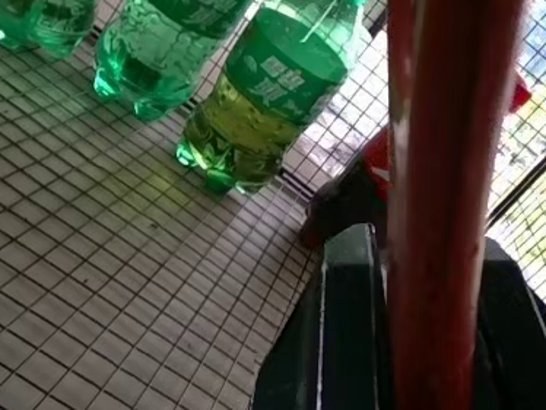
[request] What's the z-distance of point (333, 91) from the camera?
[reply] About 31.7 cm.
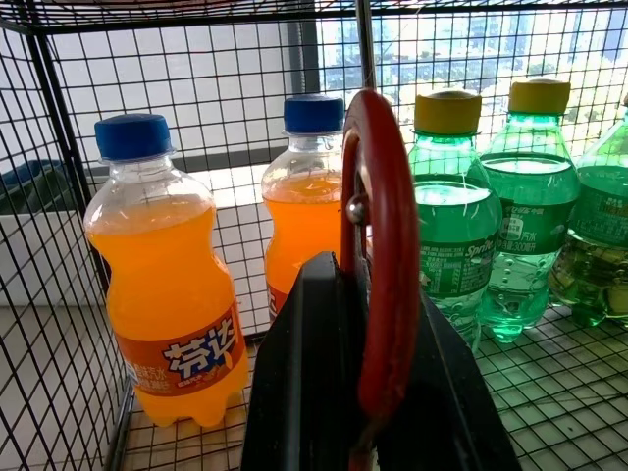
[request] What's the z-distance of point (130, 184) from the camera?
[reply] About 18.0 cm.
